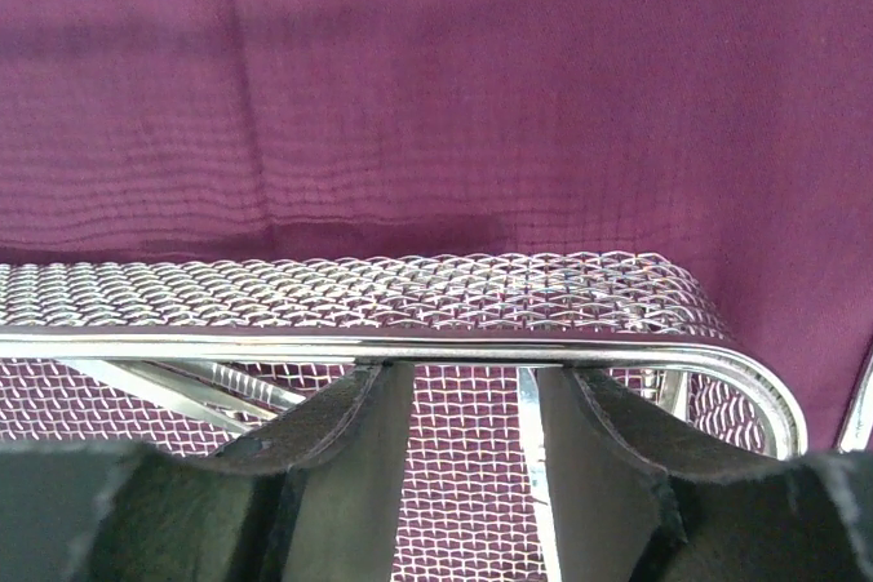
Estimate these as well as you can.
> For alignment with the cloth seen at (748, 120), is a rightward move of the end effector required?
Yes
> I need the approach-axis distance from the fingertips to the cloth seen at (748, 120). Give it in m. A rough figure will do. Just the number.
0.04
